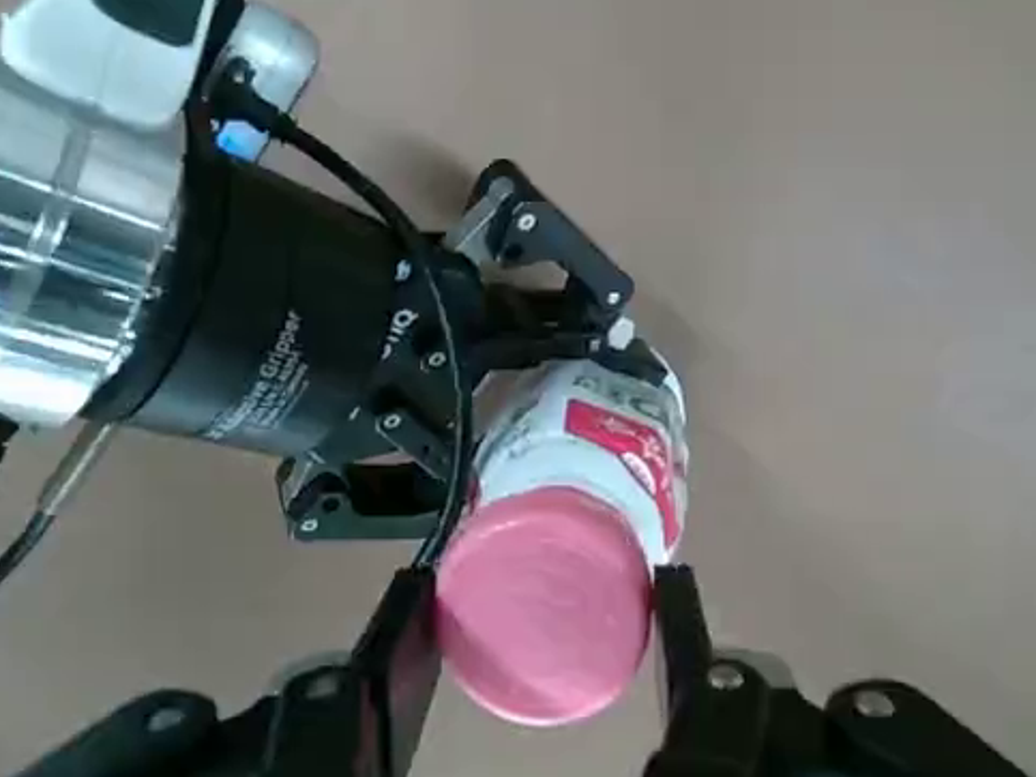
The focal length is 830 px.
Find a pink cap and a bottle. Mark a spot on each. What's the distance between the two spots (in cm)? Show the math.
Pink cap: at (541, 572), depth ≈ 14.9 cm
Bottle: at (575, 518), depth ≈ 15.1 cm
Gap across the image ≈ 1.1 cm
Depth gap = 15.1 - 14.9 = 0.2 cm
Straight-line distance = √(gap across the image² + depth gap²) = √(1.1² + 0.2²) = 1.1 cm
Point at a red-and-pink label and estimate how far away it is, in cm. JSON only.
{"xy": [595, 423], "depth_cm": 22.0}
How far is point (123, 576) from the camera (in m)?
0.382
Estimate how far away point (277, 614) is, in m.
0.379
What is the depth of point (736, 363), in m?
0.360
